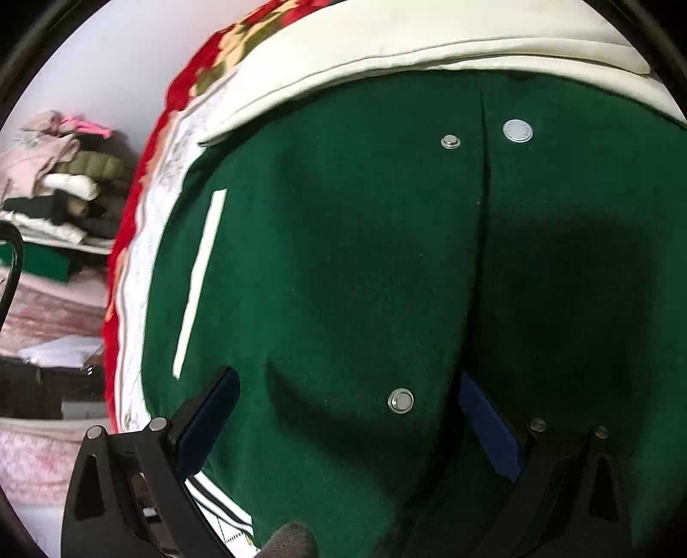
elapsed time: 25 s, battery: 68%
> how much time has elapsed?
25 s
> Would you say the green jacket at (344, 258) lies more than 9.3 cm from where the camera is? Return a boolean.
true
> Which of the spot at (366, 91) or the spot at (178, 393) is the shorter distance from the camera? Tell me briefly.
The spot at (366, 91).
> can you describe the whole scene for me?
a dark green garment with metal snaps and a pale pocket trim lies on a white and red patterned cloth, with cream fabric across its top. black gripper fingers with blue pads reach in from the bottom. off to the left there's a blurry pile of folded clothes and some pinkish patterned fabric.
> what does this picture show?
a robot gripper's view of a dark green jacket with snap buttons and a cream hood or collar, spread out on a patterned cloth.
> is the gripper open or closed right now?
it's open
